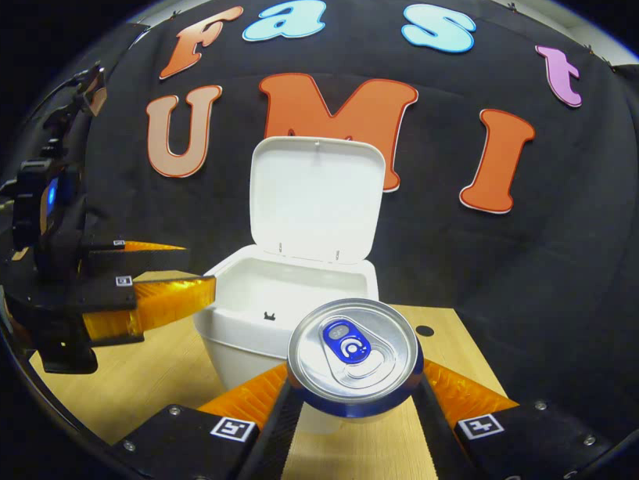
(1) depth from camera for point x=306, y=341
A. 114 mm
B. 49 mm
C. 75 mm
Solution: A.
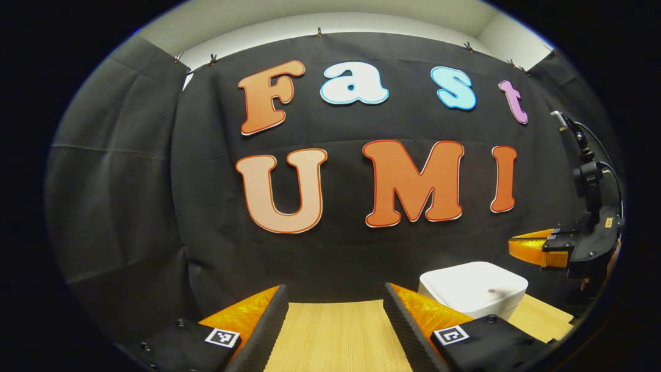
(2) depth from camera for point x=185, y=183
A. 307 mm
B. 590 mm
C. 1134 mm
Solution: B.
